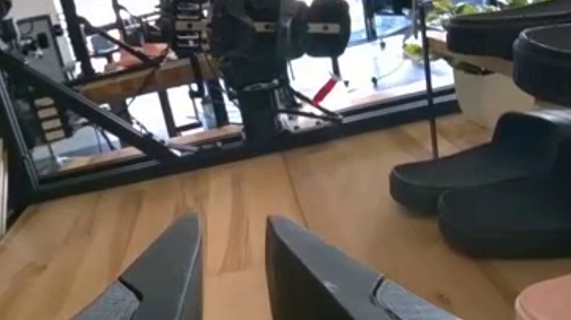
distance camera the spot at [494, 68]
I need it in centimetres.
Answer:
about 38.6 centimetres
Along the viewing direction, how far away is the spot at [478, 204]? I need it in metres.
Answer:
about 0.451 metres
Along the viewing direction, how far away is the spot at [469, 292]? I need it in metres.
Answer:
about 0.399 metres
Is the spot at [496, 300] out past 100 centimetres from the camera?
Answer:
no
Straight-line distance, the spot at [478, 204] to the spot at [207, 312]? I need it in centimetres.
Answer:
about 23.9 centimetres
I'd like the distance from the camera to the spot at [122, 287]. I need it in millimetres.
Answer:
about 68 millimetres
